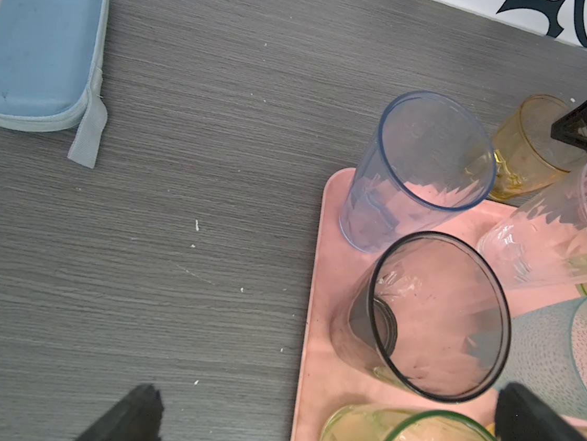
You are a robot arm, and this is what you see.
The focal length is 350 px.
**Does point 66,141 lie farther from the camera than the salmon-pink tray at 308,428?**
Yes.

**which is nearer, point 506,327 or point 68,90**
Point 506,327 sits closer.

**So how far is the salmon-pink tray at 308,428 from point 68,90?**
Best guess: 0.325 m.

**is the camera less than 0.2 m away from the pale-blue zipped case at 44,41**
No.

